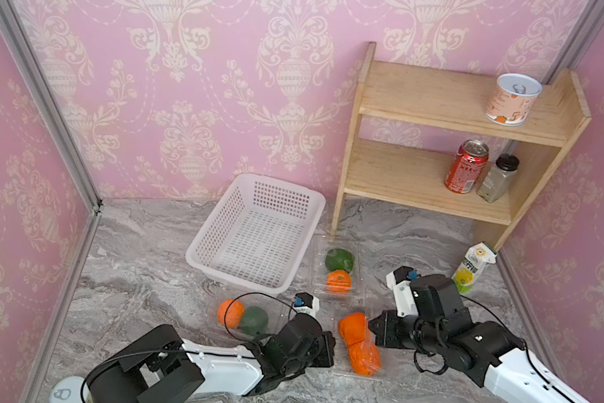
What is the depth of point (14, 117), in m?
0.897
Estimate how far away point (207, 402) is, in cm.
86.2
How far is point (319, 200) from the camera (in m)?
1.094
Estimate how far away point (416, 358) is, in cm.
70.6
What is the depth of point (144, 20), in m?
0.861
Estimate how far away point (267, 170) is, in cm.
118.5
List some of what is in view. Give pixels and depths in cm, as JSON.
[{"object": "red soda can", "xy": [465, 167], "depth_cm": 88.3}, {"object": "wooden shelf", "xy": [376, 174], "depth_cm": 99.7}, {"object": "white plastic basket", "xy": [260, 231], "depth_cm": 114.2}, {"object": "glass spice jar", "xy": [496, 183], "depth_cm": 89.1}, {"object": "white orange cup", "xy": [513, 96], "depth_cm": 71.8}]
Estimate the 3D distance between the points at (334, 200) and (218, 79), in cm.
40.1
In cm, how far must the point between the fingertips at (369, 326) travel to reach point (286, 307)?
17.2
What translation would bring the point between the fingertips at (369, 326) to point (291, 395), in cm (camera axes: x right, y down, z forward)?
-15.3, 15.9, 5.1
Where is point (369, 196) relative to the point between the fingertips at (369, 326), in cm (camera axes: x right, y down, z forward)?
3.7, -27.6, 14.4
